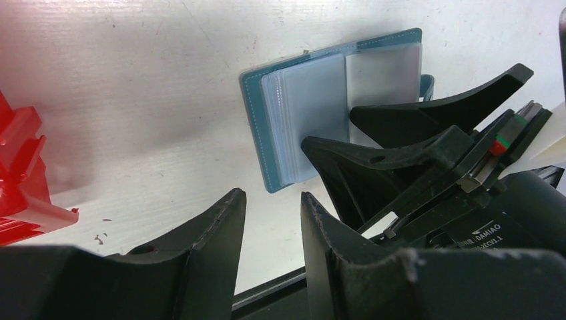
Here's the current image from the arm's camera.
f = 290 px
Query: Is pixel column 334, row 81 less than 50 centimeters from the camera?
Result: yes
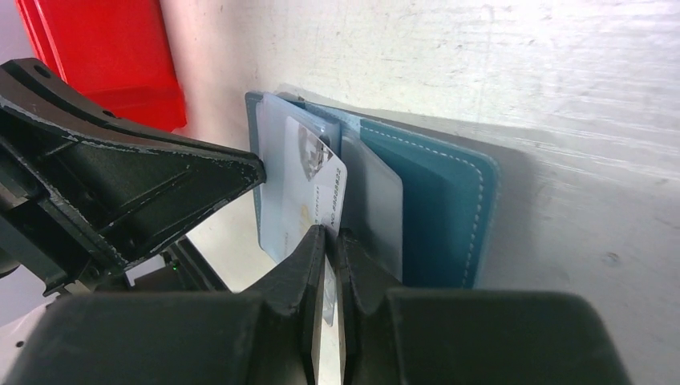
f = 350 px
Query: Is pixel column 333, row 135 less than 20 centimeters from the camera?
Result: yes
